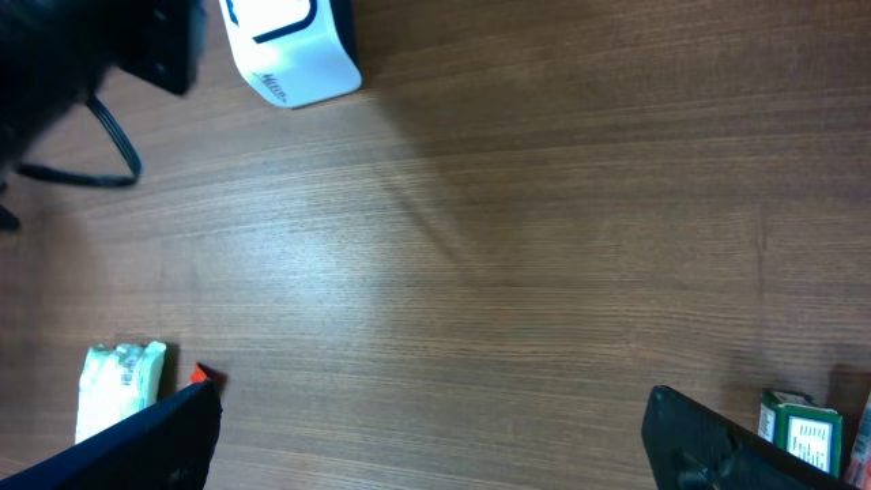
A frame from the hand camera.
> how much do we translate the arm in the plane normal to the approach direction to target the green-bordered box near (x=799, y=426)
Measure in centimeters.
19.0cm right; 10.9cm down.
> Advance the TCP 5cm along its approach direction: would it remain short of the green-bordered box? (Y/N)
Y.
